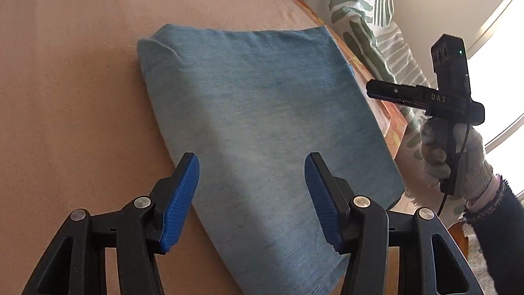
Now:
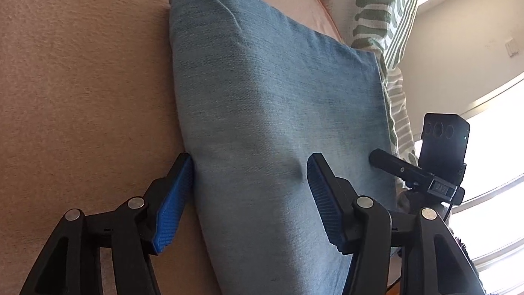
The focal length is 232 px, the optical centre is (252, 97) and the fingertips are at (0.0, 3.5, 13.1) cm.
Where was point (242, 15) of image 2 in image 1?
[180, 47]
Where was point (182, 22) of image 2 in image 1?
[145, 66]
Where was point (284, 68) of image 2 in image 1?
[223, 73]
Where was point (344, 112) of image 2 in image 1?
[296, 87]
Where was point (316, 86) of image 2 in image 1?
[260, 76]
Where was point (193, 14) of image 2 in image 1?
[150, 59]
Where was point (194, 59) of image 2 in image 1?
[158, 93]
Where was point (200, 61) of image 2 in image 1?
[162, 93]
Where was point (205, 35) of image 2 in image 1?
[160, 70]
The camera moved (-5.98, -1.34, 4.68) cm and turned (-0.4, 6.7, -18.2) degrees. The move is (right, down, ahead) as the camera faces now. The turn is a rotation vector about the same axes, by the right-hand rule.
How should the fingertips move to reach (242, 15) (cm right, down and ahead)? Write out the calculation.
Same point in image 1: (180, 47)
Lens distortion: small
Corrected for the turn = (180, 47) rotated by (0.4, -6.7, 18.2) degrees = (170, 18)
Shift in x = 170 - 242 = -72 px
Pixels from centre = 170 - 252 = -82 px
Depth = (focal length × move right - pixels from centre × move ahead) / shift = (232 × (-5.98) - (-82) × 4.68) / (-72) = (-1387.36 - (-383.76)) / (-72) = -1003.6 / (-72) = 13.9 cm
Right of the camera ≈ -0.6 cm
Down from the camera ≈ -5.2 cm
From the fingertips = (right, down, depth) - fingertips = (-0.6, -5.2, 13.9) - (0.0, 3.5, 13.1) = (-0.6, -8.7, 0.8) cm
Would the fingertips close on that exact spot? no
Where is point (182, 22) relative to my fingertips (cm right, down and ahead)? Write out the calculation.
Same point in image 1: (145, 66)
Lens distortion: too large to triangulate
Depth ≈ 12.5 cm
Right of the camera ≈ -4.1 cm
Down from the camera ≈ -4.3 cm
From the fingertips = (right, down, depth) - fingertips = (-4.1, -4.3, 12.5) - (0.0, 3.5, 13.1) = (-4.1, -7.8, -0.6) cm
Would the fingertips close on that exact spot? no
